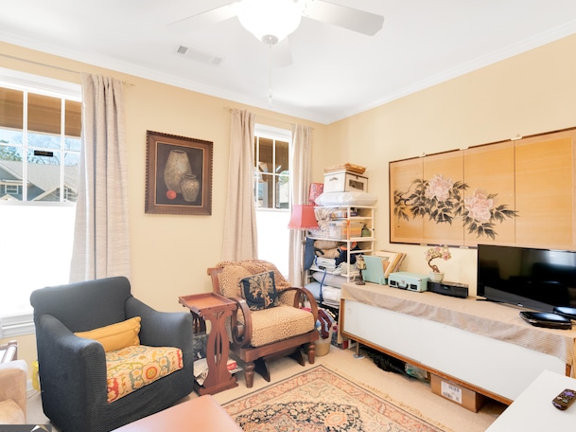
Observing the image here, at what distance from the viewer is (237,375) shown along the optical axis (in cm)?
259

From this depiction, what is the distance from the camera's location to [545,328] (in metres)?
1.82

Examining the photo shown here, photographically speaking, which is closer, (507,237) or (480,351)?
(480,351)

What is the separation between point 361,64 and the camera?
2.71 metres

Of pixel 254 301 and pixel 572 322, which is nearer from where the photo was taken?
pixel 572 322

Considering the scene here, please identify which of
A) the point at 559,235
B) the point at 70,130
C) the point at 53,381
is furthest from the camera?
the point at 70,130

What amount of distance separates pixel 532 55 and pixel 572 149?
799 mm

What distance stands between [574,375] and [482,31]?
232 cm

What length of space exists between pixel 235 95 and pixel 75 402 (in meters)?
2.99

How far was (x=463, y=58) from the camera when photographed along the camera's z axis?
258 cm

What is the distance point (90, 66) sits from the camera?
2589mm

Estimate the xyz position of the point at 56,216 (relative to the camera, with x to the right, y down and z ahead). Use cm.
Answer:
(-200, 0, 256)

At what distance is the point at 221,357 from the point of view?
7.72 ft

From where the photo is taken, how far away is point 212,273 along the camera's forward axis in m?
2.88

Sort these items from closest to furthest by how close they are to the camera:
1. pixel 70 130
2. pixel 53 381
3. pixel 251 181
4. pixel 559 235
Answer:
pixel 53 381 < pixel 559 235 < pixel 70 130 < pixel 251 181

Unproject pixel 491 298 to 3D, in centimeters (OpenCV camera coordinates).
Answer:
(157, 64, 231)

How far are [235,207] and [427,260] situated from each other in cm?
203

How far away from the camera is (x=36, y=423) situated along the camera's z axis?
77.5 inches

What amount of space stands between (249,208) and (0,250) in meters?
2.10

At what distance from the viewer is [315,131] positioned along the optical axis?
407 centimetres

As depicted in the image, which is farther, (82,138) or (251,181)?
(251,181)

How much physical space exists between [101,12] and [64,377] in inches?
92.2

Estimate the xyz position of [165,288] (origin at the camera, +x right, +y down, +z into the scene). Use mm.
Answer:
(-1211, 714, 2923)
